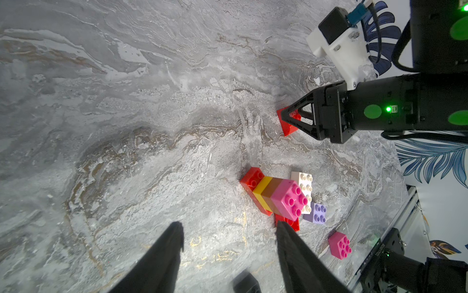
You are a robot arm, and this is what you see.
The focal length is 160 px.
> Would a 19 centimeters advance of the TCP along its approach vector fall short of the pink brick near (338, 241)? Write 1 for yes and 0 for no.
0
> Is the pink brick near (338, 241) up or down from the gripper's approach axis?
It's down in the gripper's frame.
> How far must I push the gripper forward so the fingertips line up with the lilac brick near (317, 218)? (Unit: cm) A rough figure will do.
It's 14 centimeters.
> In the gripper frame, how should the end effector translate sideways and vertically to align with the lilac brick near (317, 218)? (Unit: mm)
Move 156 millimeters right and 161 millimeters down.
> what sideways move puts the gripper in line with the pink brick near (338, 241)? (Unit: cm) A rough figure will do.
21 centimeters right or so.
